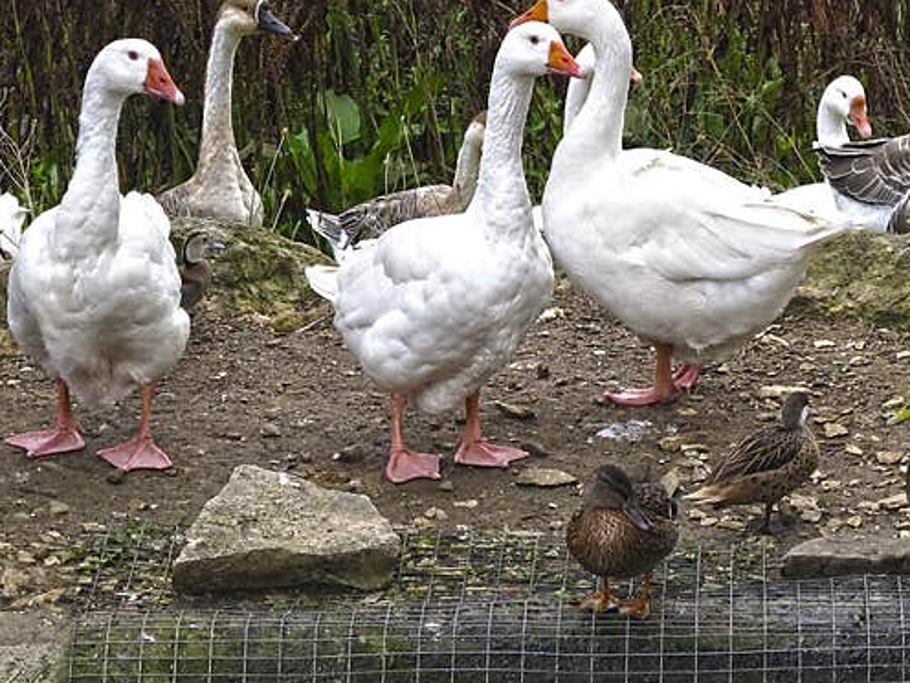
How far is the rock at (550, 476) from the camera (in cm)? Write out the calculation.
Opposite edges: (516, 475), (578, 481)
Actual span ≈ 19.3 cm
Span in the image = √((578 - 516)² + (481 - 475)²) = 62 px
Focal length ≈ 2280 px
Distance from the camera = focal length × actual span / span in the image = 2280 × 19.3 / 62 = 709.7 cm
